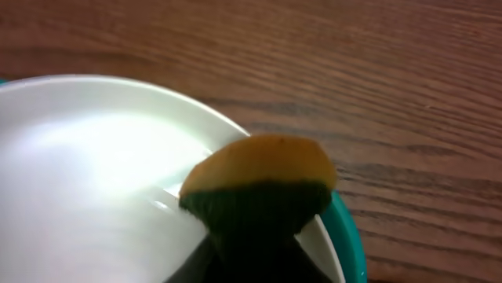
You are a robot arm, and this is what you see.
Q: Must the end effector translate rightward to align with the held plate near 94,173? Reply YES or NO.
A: NO.
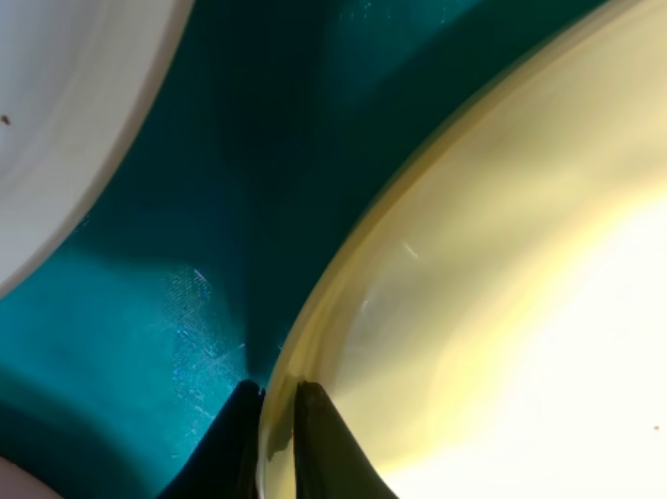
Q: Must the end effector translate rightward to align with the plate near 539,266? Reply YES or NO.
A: YES.
